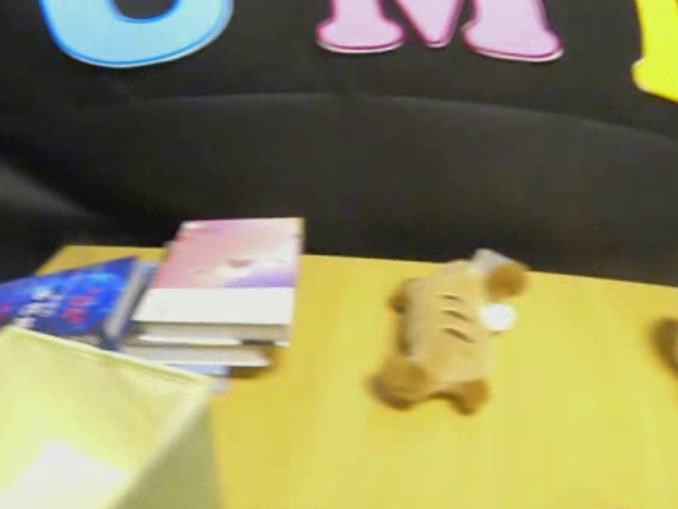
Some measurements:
Guess how far the blue book at x=57, y=305 is from the lens. Measure in centimeters.
58.4 centimetres
the depth at point x=445, y=503, in centimeters?
39.5 centimetres
Tell me if point x=203, y=452 is farther away than the tan plush toy at x=445, y=333.
no
